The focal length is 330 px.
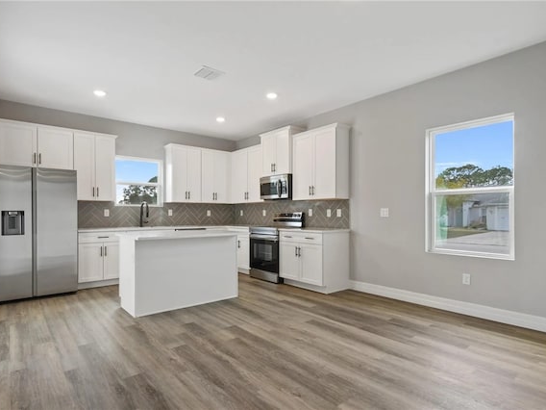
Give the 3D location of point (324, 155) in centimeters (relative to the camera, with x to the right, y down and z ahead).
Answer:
(77, -75, 505)

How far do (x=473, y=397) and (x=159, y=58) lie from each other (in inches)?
154

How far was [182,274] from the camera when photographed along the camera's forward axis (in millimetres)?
3937

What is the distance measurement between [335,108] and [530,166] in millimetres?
2711

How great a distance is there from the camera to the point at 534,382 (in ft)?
7.60

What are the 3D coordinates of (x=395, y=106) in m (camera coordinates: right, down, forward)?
(1.64, -1.32, 4.51)

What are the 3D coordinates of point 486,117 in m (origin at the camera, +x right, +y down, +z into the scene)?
(2.31, -0.94, 3.69)

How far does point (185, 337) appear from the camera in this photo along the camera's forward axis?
3.04 meters

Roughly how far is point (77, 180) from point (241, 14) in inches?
145

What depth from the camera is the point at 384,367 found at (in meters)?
2.50

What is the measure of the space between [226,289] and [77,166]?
3.08 meters

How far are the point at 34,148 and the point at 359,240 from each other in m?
4.90

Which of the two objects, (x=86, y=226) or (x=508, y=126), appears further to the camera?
(x=86, y=226)

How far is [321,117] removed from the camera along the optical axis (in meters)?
5.51

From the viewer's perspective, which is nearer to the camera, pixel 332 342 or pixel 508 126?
pixel 332 342

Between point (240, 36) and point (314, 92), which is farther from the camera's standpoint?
point (314, 92)

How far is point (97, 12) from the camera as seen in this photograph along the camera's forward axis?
2662 millimetres

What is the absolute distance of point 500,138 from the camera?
3660mm

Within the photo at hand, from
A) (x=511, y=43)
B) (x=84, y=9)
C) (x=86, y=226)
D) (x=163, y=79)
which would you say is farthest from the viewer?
(x=86, y=226)

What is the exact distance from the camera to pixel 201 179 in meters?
6.61

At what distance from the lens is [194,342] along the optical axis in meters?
2.94

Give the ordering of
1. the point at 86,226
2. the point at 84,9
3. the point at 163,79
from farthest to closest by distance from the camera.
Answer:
the point at 86,226, the point at 163,79, the point at 84,9

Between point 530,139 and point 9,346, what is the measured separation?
17.0 feet
